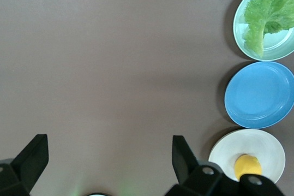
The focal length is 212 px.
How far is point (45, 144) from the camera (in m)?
0.146
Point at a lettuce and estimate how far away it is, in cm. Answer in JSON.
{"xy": [268, 16], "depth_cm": 52.7}
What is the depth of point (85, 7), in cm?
54.5
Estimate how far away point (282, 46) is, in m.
0.557
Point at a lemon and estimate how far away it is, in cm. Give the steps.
Location: (247, 166)
Edge pixels: (234, 169), (259, 162)
Span in the image = √((259 − 234)² + (169 − 162)²) = 26 px
Real span ≈ 7.2 cm
Depth = focal length × real span / span in the image = 212 × 7.2 / 26 = 58.7 cm
